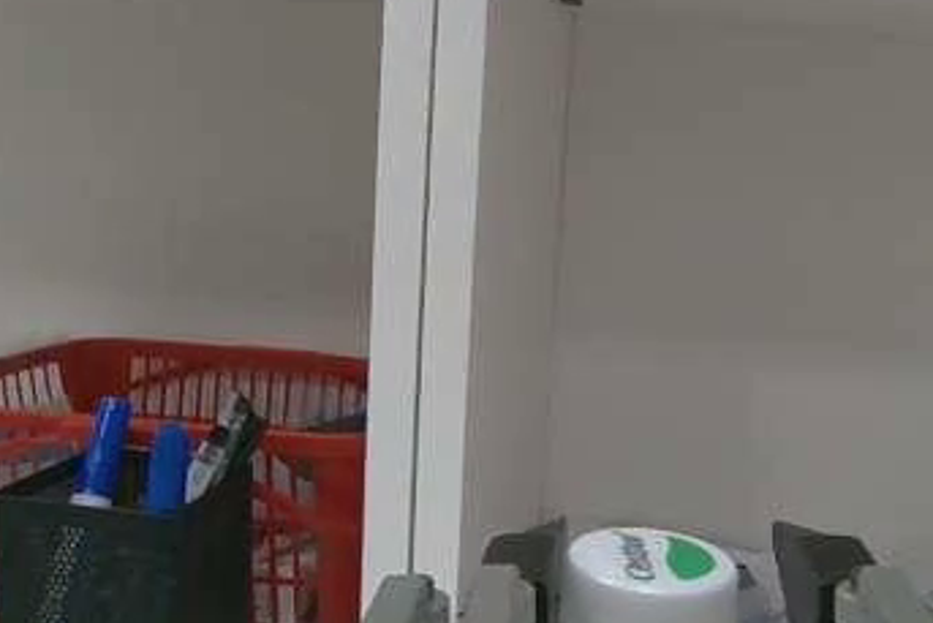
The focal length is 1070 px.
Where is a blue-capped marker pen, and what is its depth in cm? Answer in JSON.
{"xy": [164, 491], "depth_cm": 38.5}
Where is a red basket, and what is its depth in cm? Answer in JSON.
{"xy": [9, 417], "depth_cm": 46.9}
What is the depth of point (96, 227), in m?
0.652
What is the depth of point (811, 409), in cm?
64.0
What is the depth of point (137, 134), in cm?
64.1
